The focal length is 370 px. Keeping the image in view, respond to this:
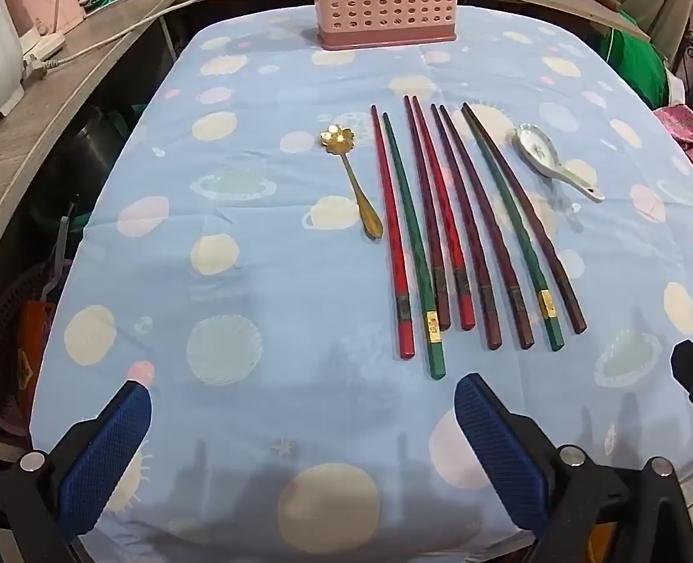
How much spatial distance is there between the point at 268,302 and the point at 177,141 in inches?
8.12

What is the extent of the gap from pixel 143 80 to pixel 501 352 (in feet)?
2.590

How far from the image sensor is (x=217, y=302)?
0.230 metres

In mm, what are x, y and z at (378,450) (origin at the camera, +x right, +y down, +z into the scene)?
(19, 90, 185)

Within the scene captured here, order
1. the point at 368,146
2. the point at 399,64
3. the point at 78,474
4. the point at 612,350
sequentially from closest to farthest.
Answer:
the point at 78,474 → the point at 612,350 → the point at 368,146 → the point at 399,64

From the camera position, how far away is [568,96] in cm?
34.8

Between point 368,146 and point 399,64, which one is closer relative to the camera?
point 368,146

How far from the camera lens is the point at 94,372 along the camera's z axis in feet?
0.665

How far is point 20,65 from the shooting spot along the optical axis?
0.270 metres

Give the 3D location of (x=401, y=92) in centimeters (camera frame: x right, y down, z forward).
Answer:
(6.1, -19.0, 34.3)

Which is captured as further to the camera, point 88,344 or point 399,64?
point 399,64

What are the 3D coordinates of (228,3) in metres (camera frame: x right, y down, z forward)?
(-0.212, -0.539, 0.549)

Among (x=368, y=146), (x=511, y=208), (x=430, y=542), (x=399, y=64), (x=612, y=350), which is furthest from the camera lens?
(x=399, y=64)

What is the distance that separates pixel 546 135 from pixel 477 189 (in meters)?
0.116

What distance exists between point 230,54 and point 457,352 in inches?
17.82

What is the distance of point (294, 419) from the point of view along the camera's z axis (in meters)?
0.194

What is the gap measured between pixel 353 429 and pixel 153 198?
0.786ft

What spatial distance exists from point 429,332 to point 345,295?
0.185 feet

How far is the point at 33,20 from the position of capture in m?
0.352

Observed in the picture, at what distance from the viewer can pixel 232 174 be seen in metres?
0.289

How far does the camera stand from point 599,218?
25.9 cm

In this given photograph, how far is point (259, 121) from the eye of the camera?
0.326 meters

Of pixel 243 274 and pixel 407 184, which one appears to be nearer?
pixel 243 274
